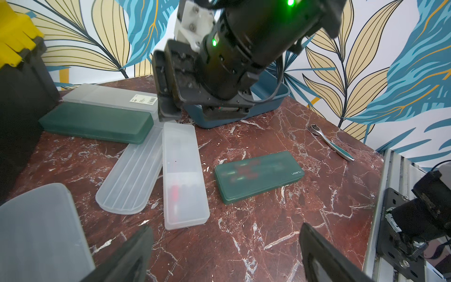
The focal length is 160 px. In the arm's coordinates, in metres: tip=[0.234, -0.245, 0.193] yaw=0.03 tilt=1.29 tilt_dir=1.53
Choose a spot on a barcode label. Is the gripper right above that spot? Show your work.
Barcode label: pixel (141, 99)
Where the gripper would land: (195, 280)
Error right in the image ≈ -0.176 m
Error up in the image ≈ 0.309 m
Image right, in the arm's axes = (cos(yaw), sin(yaw)) = (cos(0.03), sin(0.03)) = (1.000, 0.030)
Image up, in the arm's axes = (-sin(yaw), cos(yaw)) = (-0.030, 1.000)
Move = error right · image right + error up · image up = -0.176 · (1.000, 0.030) + 0.309 · (-0.030, 1.000) = (-0.185, 0.304) m
Goal = tip + move = (0.234, -0.245) + (-0.185, 0.304) = (0.049, 0.059) m
Length of the move = √((-0.185)² + 0.304²) = 0.356 m
Lined up (within 0.02 m)? 0.356 ≥ 0.02, so no
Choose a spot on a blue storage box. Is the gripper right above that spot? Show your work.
Blue storage box: pixel (260, 109)
Where the gripper would land: (195, 280)
Error right in the image ≈ 0.149 m
Error up in the image ≈ 0.387 m
Image right, in the arm's axes = (cos(yaw), sin(yaw)) = (cos(0.03), sin(0.03)) = (1.000, 0.030)
Image up, in the arm's axes = (-sin(yaw), cos(yaw)) = (-0.030, 1.000)
Move = error right · image right + error up · image up = 0.149 · (1.000, 0.030) + 0.387 · (-0.030, 1.000) = (0.137, 0.391) m
Goal = tip + move = (0.234, -0.245) + (0.137, 0.391) = (0.371, 0.146) m
Length of the move = √(0.137² + 0.391²) = 0.414 m
Lined up (within 0.02 m)? 0.414 ≥ 0.02, so no
